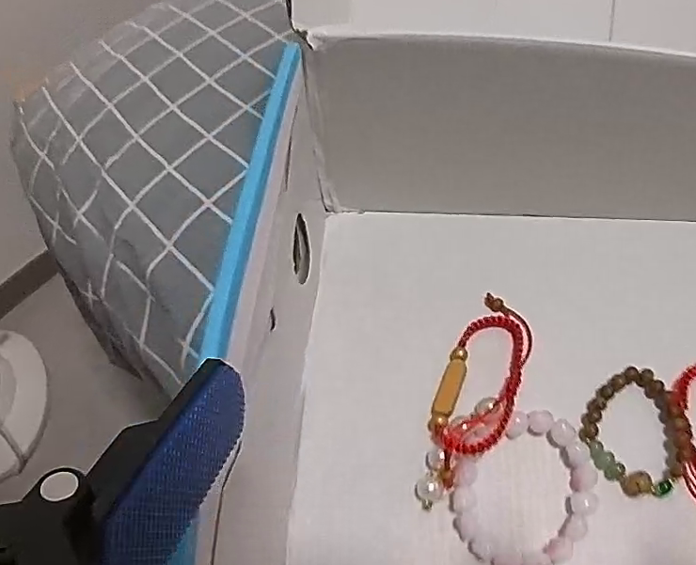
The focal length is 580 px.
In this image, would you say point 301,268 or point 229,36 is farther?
point 229,36

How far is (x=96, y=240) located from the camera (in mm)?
376

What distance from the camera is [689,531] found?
21.4 centimetres

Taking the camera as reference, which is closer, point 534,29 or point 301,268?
point 301,268

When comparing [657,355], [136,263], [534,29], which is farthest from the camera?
[534,29]

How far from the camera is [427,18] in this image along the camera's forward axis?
434 millimetres

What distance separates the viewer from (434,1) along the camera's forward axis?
42.9cm

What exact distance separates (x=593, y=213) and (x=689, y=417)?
0.135 m

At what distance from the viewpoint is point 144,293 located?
34.7 centimetres

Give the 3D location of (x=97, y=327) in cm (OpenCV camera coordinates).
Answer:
(-22.7, 4.5, 48.4)

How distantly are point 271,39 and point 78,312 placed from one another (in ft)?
2.503

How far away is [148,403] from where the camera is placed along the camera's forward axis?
89.9cm

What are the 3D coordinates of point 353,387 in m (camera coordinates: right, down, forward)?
(0.001, 0.051, 0.277)

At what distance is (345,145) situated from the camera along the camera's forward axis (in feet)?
0.964

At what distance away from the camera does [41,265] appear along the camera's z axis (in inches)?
40.42

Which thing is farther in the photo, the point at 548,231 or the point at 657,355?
the point at 548,231

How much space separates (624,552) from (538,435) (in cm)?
7.0

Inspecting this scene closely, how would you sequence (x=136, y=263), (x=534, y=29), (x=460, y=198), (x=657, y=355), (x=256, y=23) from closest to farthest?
(x=657, y=355) → (x=460, y=198) → (x=136, y=263) → (x=534, y=29) → (x=256, y=23)

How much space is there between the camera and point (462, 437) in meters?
0.243

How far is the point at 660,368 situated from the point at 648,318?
31 millimetres

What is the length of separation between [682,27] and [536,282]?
0.308 m

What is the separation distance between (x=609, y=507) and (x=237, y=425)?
0.631 feet

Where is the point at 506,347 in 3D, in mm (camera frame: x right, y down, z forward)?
(78, 33, 280)
